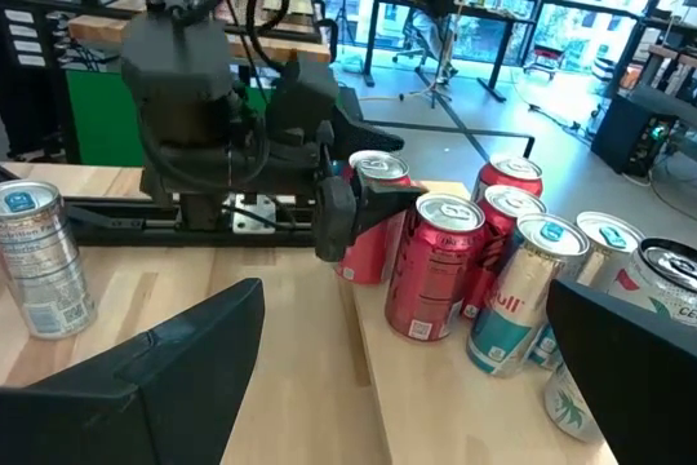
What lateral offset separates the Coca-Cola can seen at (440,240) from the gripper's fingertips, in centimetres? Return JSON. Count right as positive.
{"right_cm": 3.6}
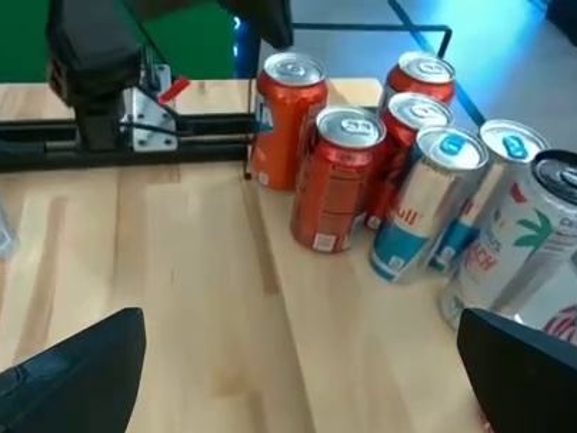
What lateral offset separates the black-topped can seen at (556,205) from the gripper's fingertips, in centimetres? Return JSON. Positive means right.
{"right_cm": 15.9}
